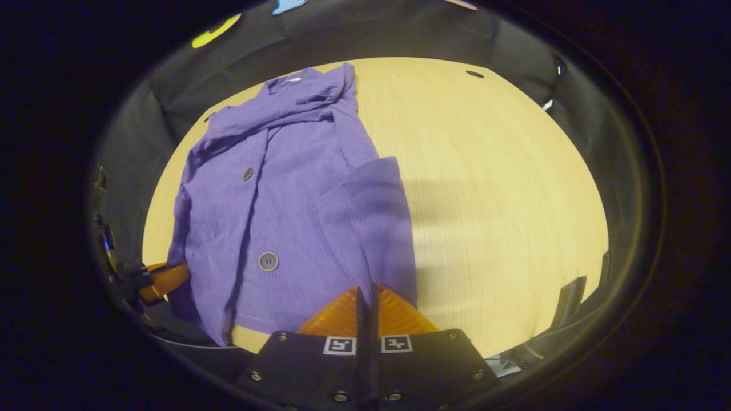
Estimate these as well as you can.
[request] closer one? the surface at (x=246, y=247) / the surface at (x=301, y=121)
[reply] the surface at (x=246, y=247)
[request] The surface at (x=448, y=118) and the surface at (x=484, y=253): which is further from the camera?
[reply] the surface at (x=448, y=118)
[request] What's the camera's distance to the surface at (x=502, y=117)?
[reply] 20.3 centimetres
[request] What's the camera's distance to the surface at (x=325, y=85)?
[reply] 20.6 centimetres
